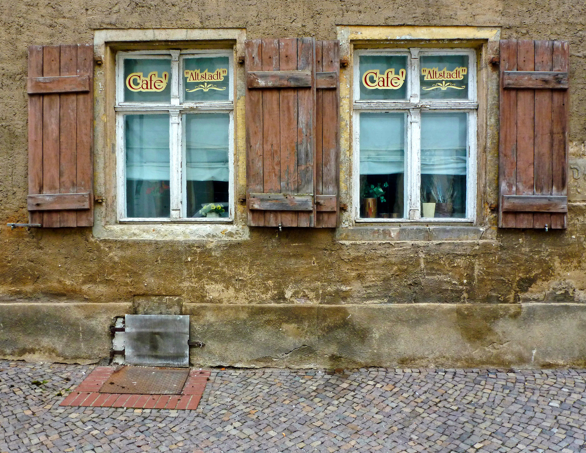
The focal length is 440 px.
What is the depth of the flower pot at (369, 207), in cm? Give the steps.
Edge pixels: (370, 197), (370, 218)
Physical span ≈ 18.8 cm
Apparent span = 218 - 197 = 21 px
Distance from the camera = focal length × physical span / apparent span = 440 × 18.8 / 21 = 393.9 cm
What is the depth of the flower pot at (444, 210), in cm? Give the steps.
Edge pixels: (435, 210), (452, 210)
Physical span ≈ 16.4 cm
Apparent span = 452 - 435 = 17 px
Distance from the camera = focal length × physical span / apparent span = 440 × 16.4 / 17 = 424.5 cm
